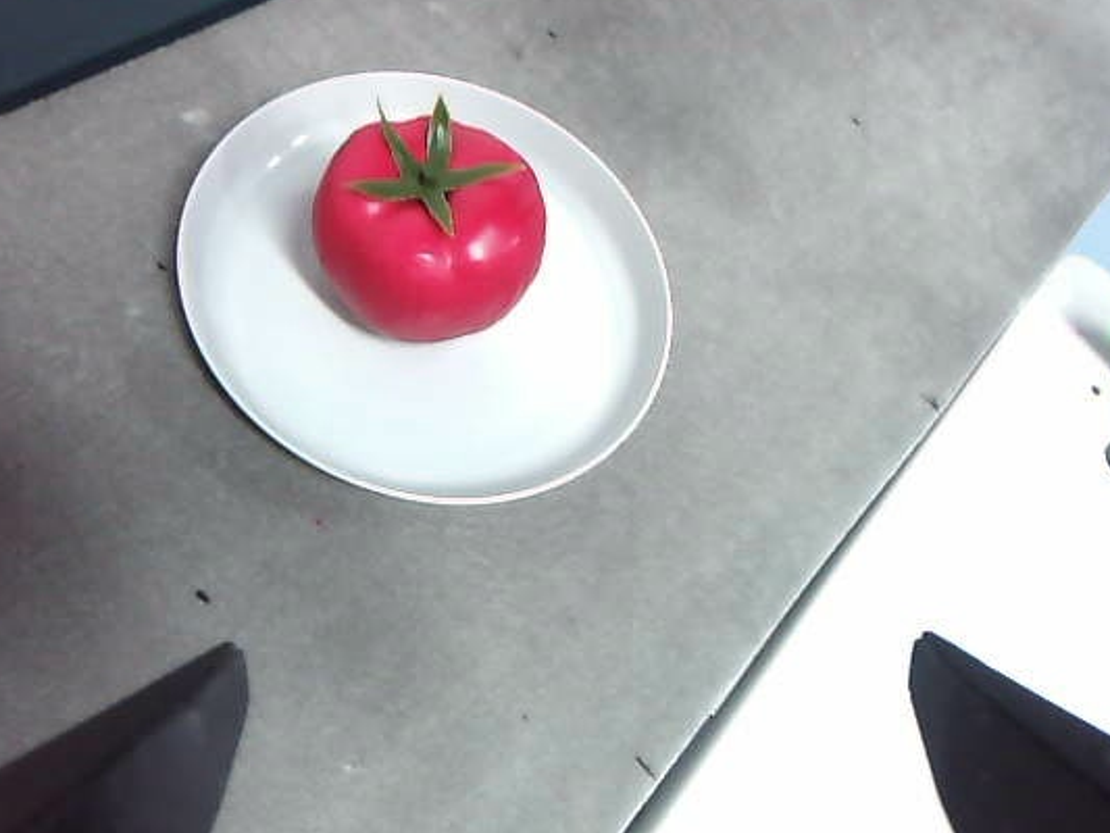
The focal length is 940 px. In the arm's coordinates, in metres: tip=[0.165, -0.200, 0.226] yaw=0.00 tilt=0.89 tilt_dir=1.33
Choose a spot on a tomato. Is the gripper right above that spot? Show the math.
Tomato: at (427, 225)
Going straight down, the gripper lands at: (404, 831)
Offset right in the picture ~ -0.016 m (measured in the arm's xy plane; from this camera angle, the point appears right of the landing spot)
Offset up in the picture ~ 0.178 m
Picture right, in the arm's axes = (cos(yaw), sin(yaw)) = (cos(0.00), sin(0.00)) = (1.000, 0.000)
Picture up, in the arm's axes = (-sin(yaw), cos(yaw)) = (0.000, 1.000)
Move = offset right * picture right + offset up * picture up = -0.016 * (1.000, 0.000) + 0.178 * (0.000, 1.000) = (-0.016, 0.178) m
Goal = tip + move = (0.165, -0.200) + (-0.016, 0.178) = (0.149, -0.022) m
Length of the move = sqrt((-0.016)**2 + 0.178**2) = 0.179 m
Lined up (within 0.02 m)? 0.179 >= 0.02, so no
